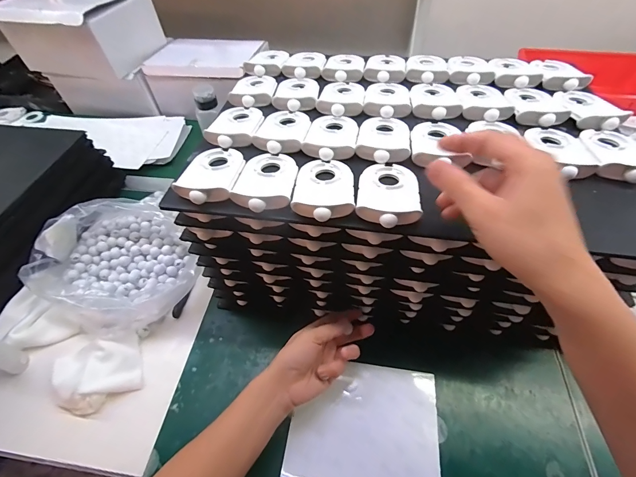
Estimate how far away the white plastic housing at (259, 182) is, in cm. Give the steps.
Edge pixels: (232, 187), (293, 187)
Physical span ≈ 6.2 cm
Span in pixels = 293 − 232 = 61 px
Focal length ≈ 320 px
Depth = focal length × physical span / span in pixels = 320 × 6.2 / 61 = 32.5 cm
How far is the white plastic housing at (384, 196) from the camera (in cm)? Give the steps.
Edge pixels: (355, 210), (422, 210)
Physical span ≈ 6.5 cm
Span in pixels = 422 − 355 = 67 px
Depth = focal length × physical span / span in pixels = 320 × 6.5 / 67 = 31.0 cm
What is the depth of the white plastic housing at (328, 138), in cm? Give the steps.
Edge pixels: (304, 138), (357, 138)
Physical span ≈ 6.1 cm
Span in pixels = 357 − 304 = 53 px
Depth = focal length × physical span / span in pixels = 320 × 6.1 / 53 = 36.8 cm
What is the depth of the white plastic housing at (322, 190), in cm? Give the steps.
Edge pixels: (290, 202), (355, 202)
Physical span ≈ 6.4 cm
Span in pixels = 355 − 290 = 65 px
Depth = focal length × physical span / span in pixels = 320 × 6.4 / 65 = 31.5 cm
